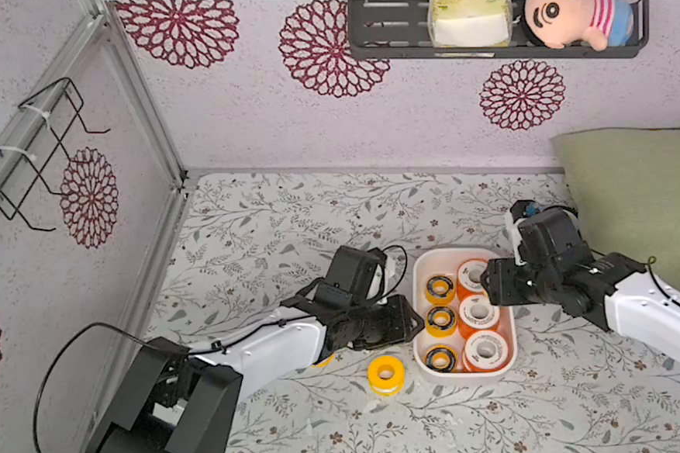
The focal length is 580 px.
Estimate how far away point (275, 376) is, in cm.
59.8
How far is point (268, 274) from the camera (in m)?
1.079
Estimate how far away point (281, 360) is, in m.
0.598
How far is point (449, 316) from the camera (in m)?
0.995
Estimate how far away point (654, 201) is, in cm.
102.5
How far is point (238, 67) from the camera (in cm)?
108.6
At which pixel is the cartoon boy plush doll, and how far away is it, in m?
(560, 9), 0.859 m
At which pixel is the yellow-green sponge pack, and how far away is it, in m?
(460, 16), 0.924 m
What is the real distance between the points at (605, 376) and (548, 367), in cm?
9.2
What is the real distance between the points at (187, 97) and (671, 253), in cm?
94.4
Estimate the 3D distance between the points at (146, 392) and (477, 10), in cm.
72.5
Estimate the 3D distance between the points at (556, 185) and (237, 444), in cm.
78.1
